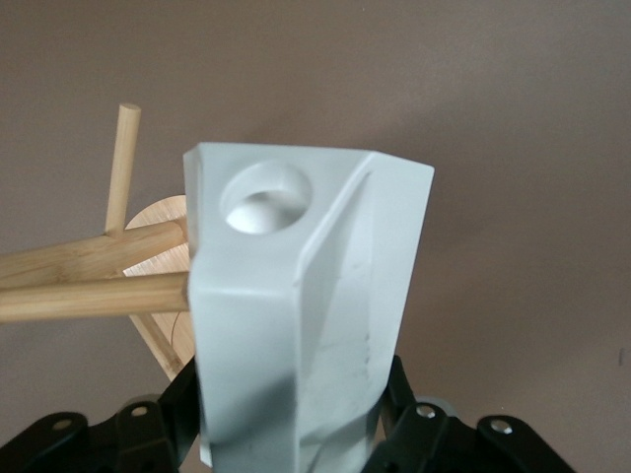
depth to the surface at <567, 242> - 40 cm
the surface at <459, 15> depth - 37 cm
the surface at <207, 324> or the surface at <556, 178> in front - the surface at <207, 324>
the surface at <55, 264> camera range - 16 cm
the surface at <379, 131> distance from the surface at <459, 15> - 14 cm
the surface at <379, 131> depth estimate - 37 cm
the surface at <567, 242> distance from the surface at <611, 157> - 10 cm
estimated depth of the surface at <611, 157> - 40 cm
